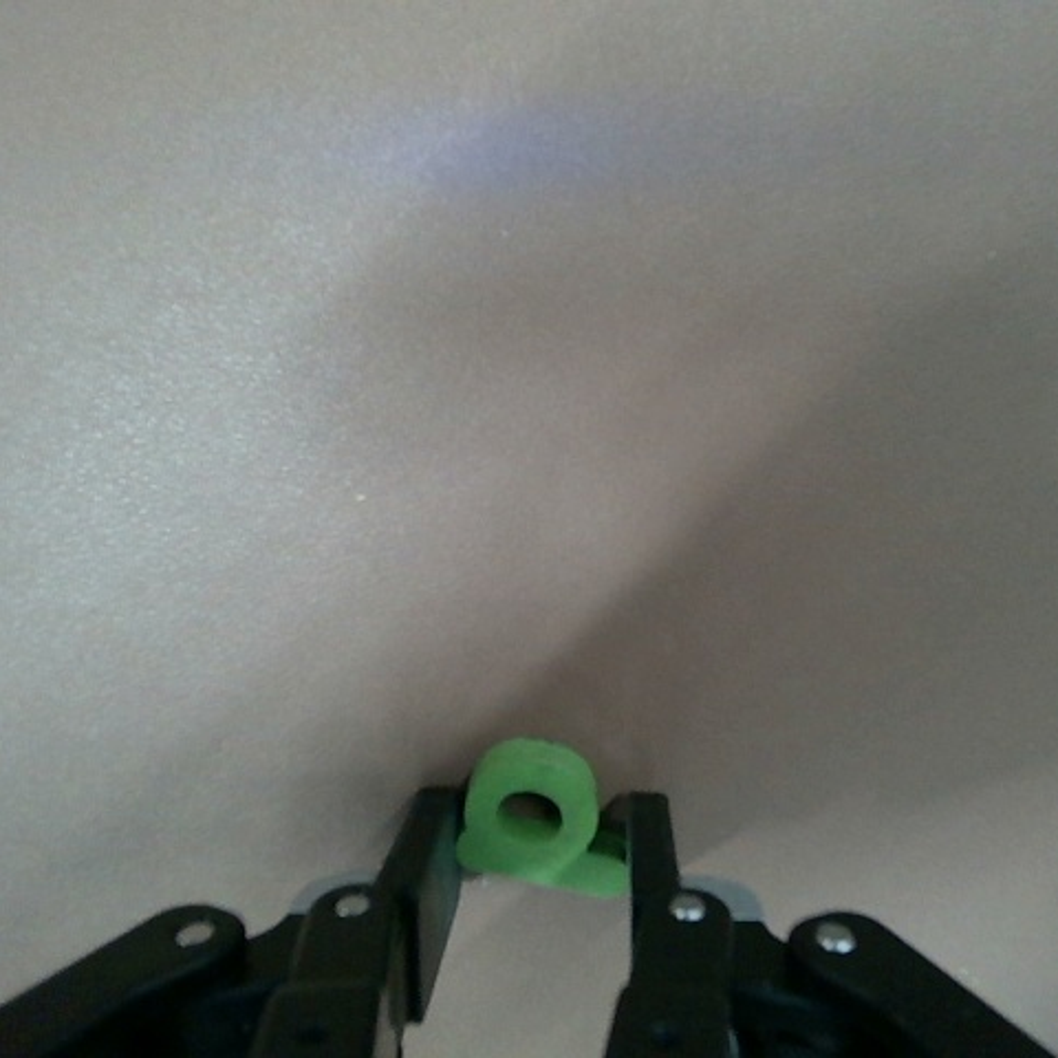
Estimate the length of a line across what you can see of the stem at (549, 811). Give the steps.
Actual size ≈ 2.5 cm
Edges: (538, 884), (561, 744)
Size in the image = √((561 - 538)² + (884 - 744)²) = 142 px
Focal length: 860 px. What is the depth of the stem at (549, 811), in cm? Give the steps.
Depth = focal length · actual size / size in the image = 860 · 2.5 / 142 = 15.1 cm
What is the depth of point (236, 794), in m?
0.15
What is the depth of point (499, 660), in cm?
15.2
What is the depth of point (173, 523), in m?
0.14
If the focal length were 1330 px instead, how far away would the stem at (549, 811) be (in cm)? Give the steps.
Depth = focal length · actual size / size in the image = 1330 · 2.5 / 142 = 23.4 cm
